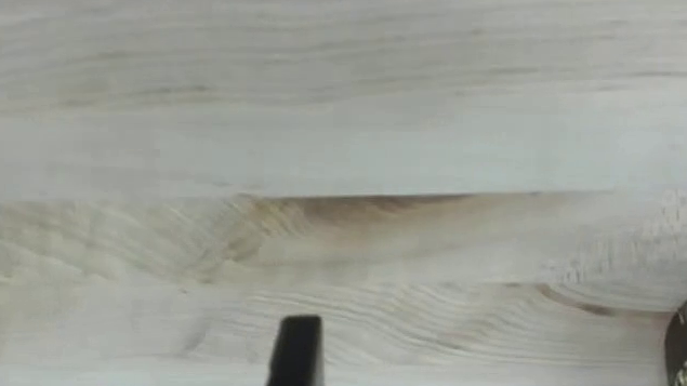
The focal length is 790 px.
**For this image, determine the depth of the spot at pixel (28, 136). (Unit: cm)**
37.6

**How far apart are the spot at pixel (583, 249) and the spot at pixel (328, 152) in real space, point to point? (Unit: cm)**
11.9

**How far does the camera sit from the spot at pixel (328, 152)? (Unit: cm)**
35.0

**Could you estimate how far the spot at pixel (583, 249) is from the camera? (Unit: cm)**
33.9

